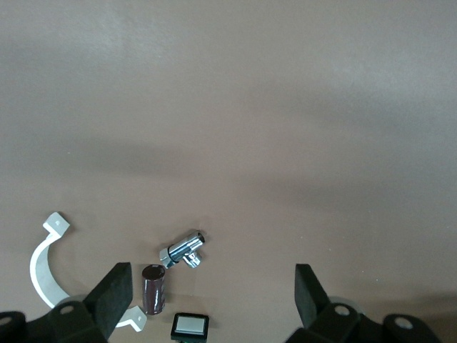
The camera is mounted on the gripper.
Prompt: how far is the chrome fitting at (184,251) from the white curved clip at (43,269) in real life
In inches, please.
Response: About 7.8 in.

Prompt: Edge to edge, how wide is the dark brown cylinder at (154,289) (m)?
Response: Maybe 0.028 m.

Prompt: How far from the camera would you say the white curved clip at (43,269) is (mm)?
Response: About 367 mm from the camera.

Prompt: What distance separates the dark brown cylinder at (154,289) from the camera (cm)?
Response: I'd estimate 35.4 cm.

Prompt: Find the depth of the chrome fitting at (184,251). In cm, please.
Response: It's about 34.0 cm away.

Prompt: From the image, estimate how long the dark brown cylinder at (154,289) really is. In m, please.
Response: It measures roughly 0.067 m.

